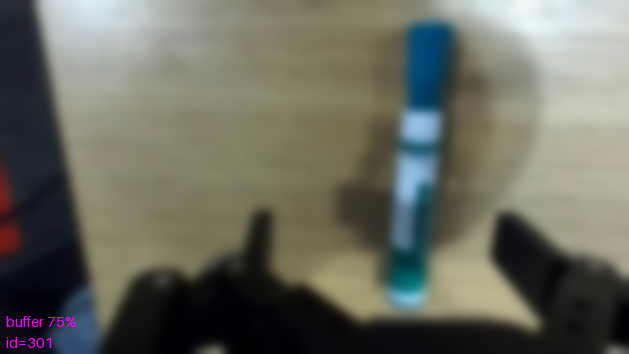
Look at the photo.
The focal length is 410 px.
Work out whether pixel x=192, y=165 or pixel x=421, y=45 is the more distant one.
pixel x=192, y=165

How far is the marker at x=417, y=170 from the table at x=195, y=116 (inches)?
4

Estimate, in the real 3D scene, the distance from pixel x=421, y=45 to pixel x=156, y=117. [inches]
5

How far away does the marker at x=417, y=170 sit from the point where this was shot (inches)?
7

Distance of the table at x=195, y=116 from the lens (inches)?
8

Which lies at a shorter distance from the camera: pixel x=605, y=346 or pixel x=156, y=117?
pixel x=605, y=346

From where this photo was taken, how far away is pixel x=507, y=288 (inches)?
9

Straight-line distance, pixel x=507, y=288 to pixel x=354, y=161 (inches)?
4

